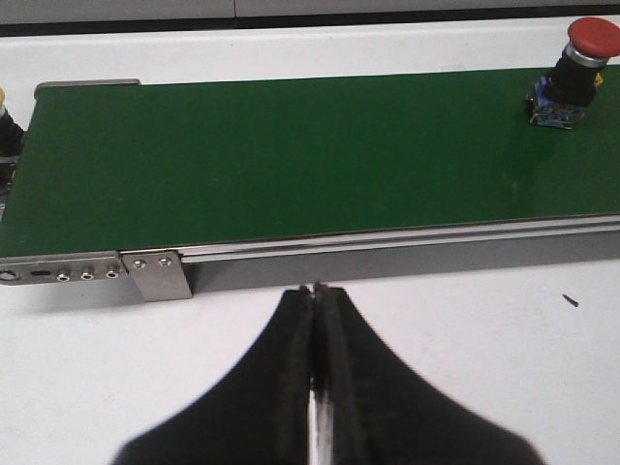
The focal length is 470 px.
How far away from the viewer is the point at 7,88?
46.2 cm

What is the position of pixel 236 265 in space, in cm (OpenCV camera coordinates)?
(-5.7, 4.3, 36.7)

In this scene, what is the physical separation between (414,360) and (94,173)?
0.836 ft

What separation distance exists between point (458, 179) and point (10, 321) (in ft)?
1.078

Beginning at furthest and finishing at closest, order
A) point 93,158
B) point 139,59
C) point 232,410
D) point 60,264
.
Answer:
1. point 139,59
2. point 93,158
3. point 60,264
4. point 232,410

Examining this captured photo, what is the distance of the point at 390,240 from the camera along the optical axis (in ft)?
1.033

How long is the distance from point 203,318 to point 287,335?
264mm

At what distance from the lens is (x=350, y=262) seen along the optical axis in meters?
0.375

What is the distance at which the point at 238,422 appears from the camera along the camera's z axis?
2.52 inches

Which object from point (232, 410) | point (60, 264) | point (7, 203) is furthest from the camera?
point (7, 203)

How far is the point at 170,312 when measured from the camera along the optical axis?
344 millimetres

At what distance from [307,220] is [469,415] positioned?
24.6 cm

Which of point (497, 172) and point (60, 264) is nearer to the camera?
point (60, 264)

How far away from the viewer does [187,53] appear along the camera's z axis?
0.504m

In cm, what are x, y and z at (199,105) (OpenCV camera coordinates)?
(-8.6, -8.1, 36.7)

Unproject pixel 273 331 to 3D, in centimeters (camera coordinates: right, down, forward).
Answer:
(-0.7, 2.4, 9.5)

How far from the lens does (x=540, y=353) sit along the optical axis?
0.340 meters

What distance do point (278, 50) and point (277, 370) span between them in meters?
0.479

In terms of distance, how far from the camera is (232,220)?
30.8cm

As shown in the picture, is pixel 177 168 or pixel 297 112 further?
pixel 297 112

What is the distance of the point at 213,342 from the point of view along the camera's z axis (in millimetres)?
333

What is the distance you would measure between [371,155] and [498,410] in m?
0.192

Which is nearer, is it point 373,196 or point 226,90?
point 373,196
